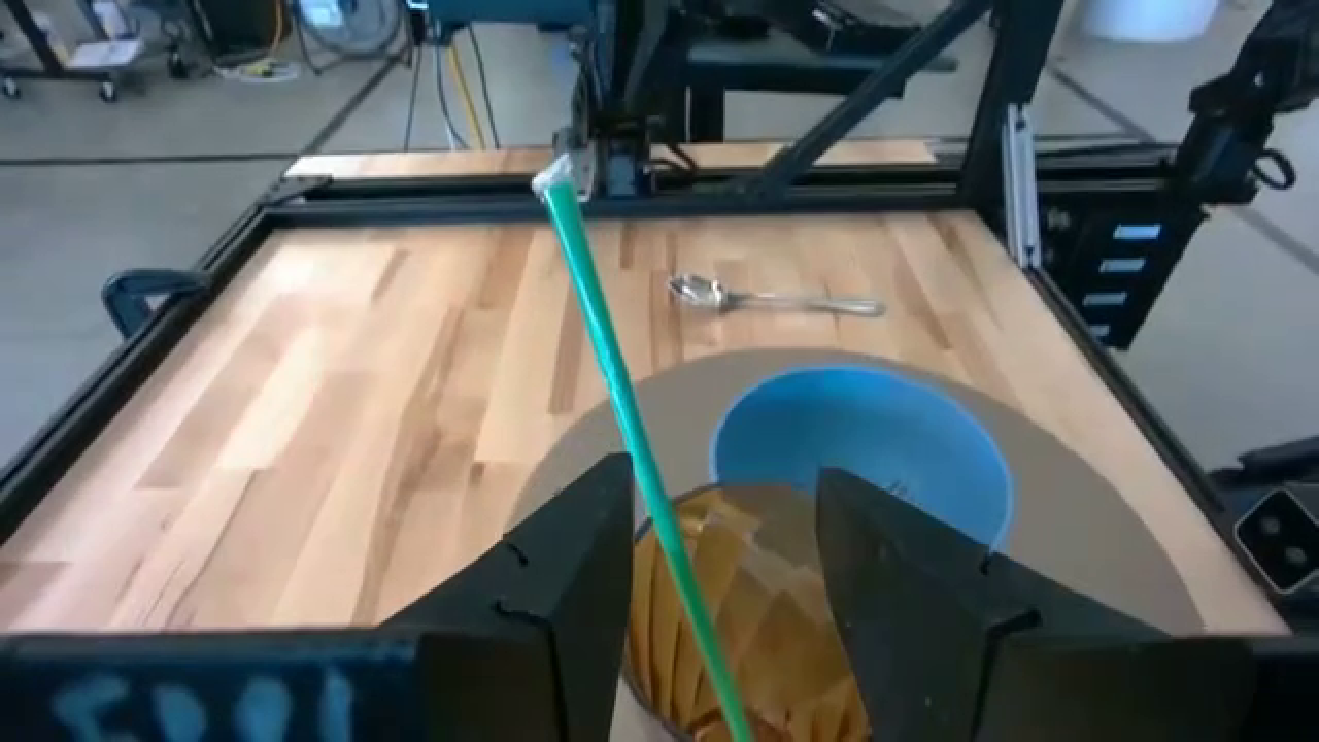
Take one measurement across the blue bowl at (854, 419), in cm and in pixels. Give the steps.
Physical span ~ 14.5 cm
Edge pixels: (730, 410), (1010, 477)
Span in pixels = sqrt((1010 - 730)**2 + (477 - 410)**2) = 288 px
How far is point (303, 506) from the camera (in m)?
0.416
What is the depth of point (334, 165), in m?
0.782
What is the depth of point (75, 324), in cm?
200.5
